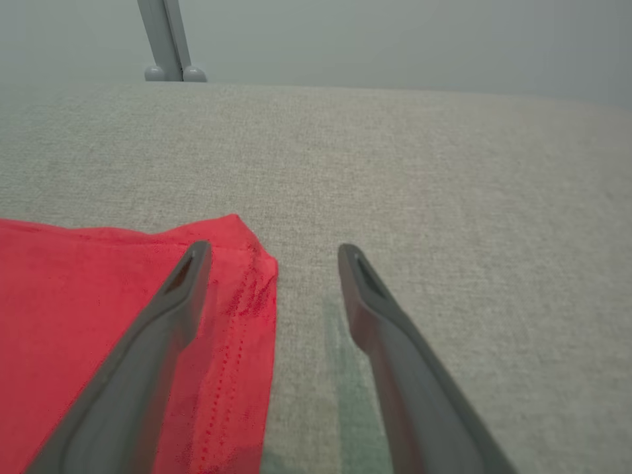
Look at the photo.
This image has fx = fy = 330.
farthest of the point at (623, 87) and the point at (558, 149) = The point at (623, 87).
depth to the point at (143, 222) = 14.7cm.
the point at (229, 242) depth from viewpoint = 13.5cm.
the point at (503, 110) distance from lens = 25.5cm.
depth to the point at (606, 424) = 11.5cm.
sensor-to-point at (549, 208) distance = 18.1cm.
